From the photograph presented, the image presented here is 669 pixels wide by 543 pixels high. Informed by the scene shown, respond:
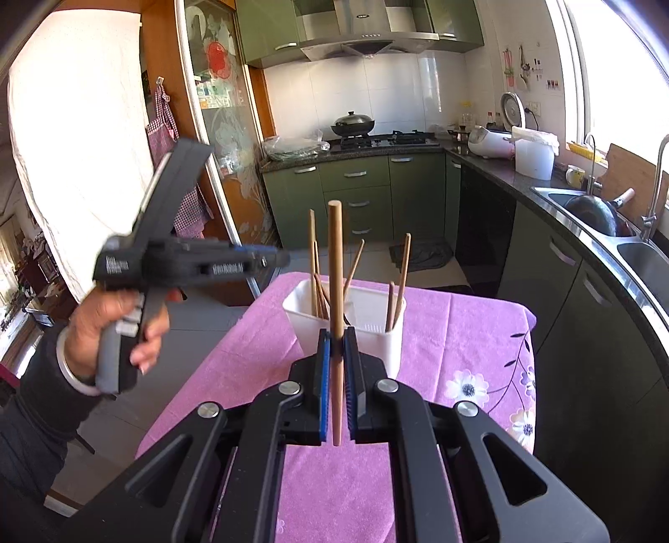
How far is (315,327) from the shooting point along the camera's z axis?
11.87 inches

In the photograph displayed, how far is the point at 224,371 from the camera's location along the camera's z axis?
42.8cm

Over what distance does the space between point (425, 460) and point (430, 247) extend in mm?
1957

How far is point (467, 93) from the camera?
1551 mm

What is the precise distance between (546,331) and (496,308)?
1.444 feet

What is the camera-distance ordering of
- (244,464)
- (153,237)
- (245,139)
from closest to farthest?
(244,464)
(153,237)
(245,139)

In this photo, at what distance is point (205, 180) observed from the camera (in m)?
1.143

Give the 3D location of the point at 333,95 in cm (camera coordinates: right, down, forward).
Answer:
(1.3, -146.1, 172.2)

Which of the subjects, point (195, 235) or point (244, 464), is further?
point (195, 235)

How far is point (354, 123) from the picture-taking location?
1.546 m

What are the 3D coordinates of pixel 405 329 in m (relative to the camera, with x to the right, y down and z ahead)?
(0.133, 0.097, 0.446)

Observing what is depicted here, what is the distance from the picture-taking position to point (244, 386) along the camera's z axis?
39.9 cm

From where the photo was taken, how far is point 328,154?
5.205 feet

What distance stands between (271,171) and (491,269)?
1.487 meters

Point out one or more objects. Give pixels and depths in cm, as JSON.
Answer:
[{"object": "pink-clothed bench", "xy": [460, 318], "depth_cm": 44.0}]

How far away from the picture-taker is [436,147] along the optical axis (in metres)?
1.452

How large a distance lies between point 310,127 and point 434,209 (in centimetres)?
121.0

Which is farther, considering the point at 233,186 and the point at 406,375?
the point at 233,186
